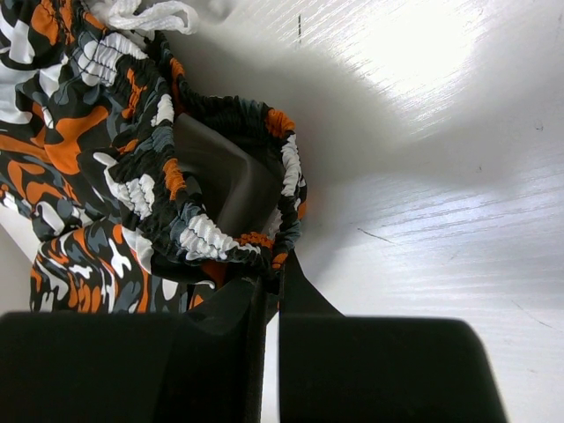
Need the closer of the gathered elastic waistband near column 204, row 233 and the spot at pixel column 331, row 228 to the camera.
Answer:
gathered elastic waistband near column 204, row 233
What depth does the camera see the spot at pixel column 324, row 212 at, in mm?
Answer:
178
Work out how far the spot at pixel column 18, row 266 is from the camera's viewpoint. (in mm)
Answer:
697
